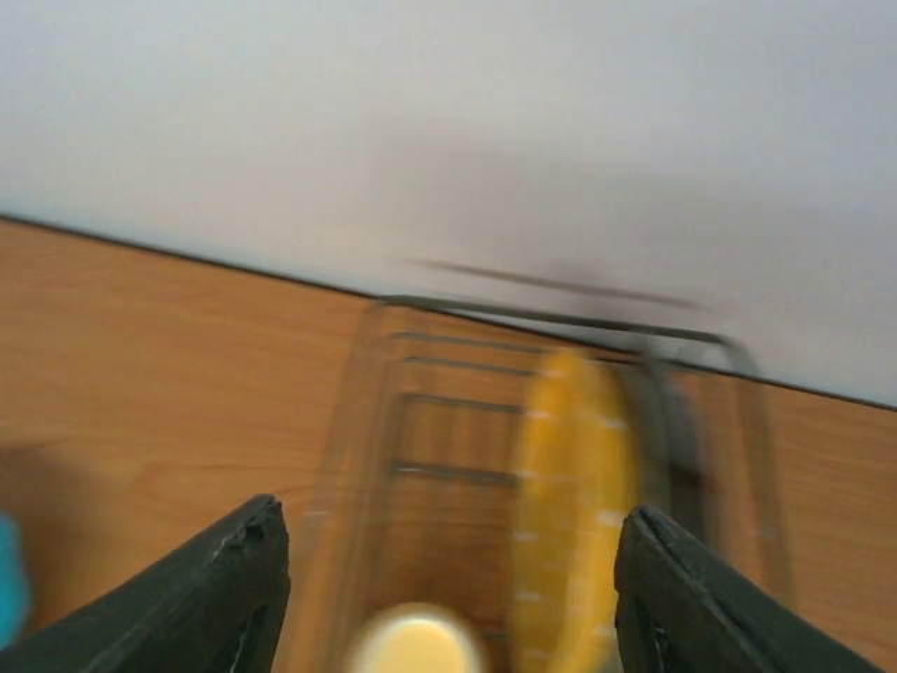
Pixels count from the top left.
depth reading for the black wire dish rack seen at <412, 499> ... 42.2 cm
